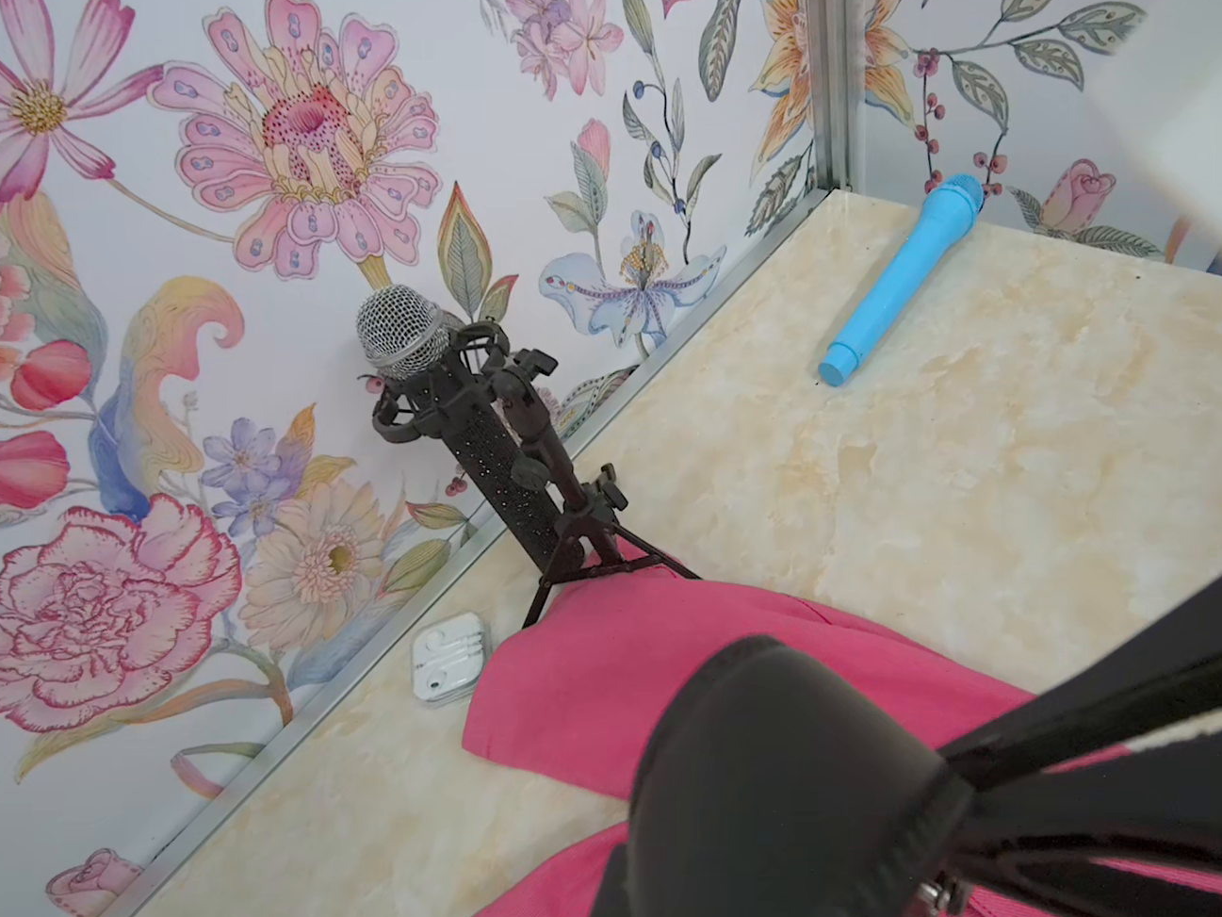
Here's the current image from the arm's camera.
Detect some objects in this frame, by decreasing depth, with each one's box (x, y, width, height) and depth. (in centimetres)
blue microphone: [819, 174, 166, 212], 57.5 cm
black microphone with stand: [372, 321, 327, 307], 35.9 cm

